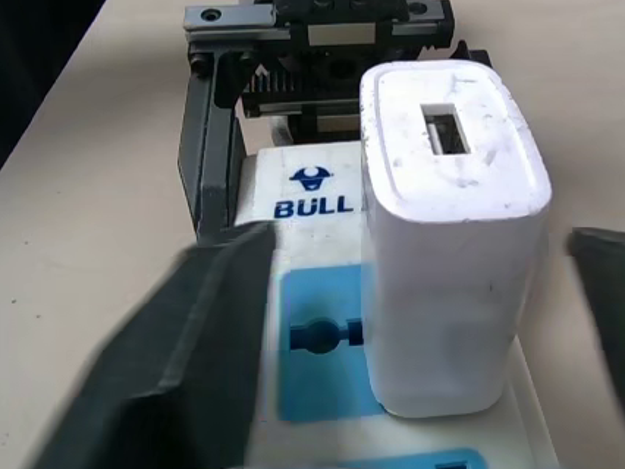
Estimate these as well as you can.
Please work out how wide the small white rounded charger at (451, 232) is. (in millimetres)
27 millimetres.
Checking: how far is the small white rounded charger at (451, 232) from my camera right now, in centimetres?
8.9 centimetres.
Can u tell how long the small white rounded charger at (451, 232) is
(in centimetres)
6.8 centimetres.
